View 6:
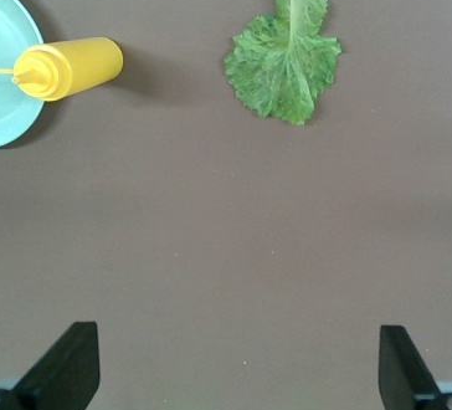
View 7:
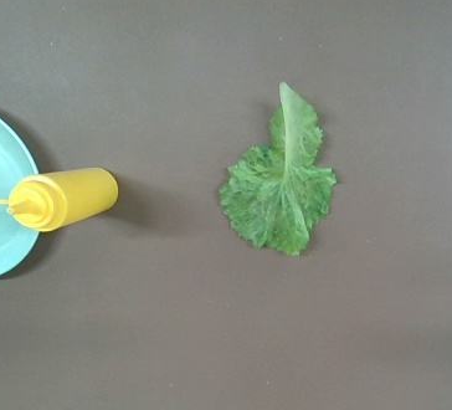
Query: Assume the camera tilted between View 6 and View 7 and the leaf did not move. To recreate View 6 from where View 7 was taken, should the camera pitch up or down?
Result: Down.
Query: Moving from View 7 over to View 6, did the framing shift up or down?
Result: Down.
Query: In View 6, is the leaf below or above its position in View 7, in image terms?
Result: Above.
